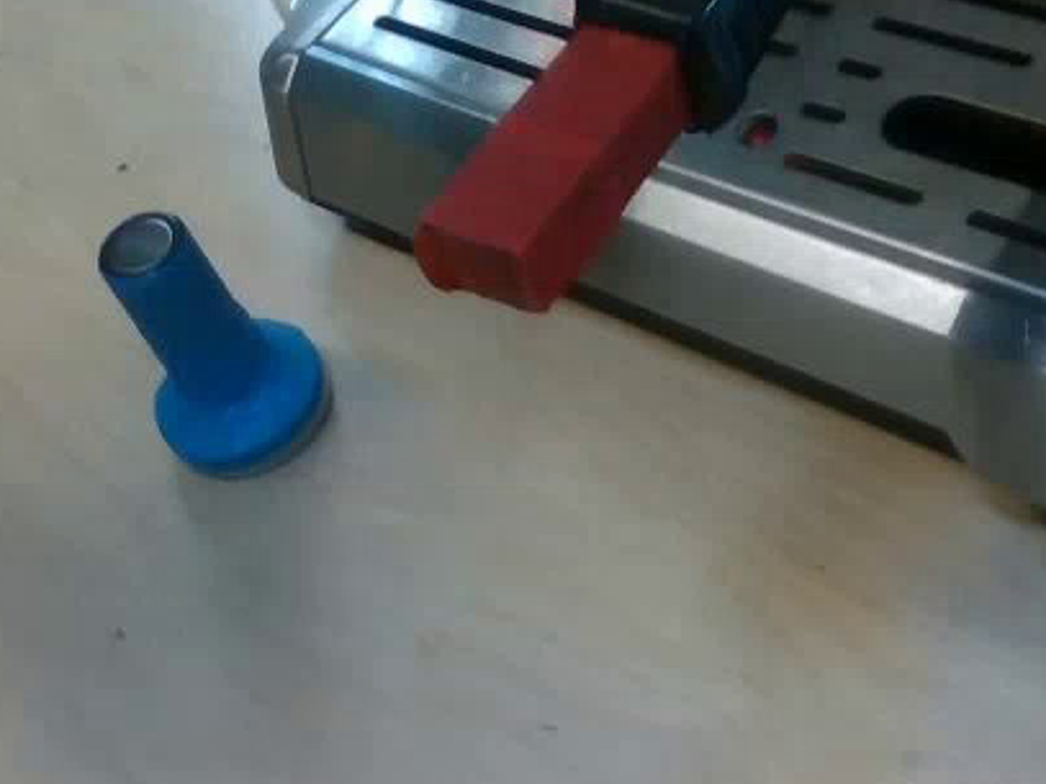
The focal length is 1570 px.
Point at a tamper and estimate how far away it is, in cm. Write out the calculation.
Location: (209, 361)
Opposite edges: (174, 216), (269, 469)
Span in the image = sqrt((269 - 174)**2 + (469 - 216)**2) = 270 px
Real span ~ 7.4 cm
Distance from the camera = focal length * real span / span in the image = 1570 * 7.4 / 270 = 43.0 cm
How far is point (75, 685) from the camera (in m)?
0.42
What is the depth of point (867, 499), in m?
0.39
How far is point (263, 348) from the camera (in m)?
0.44
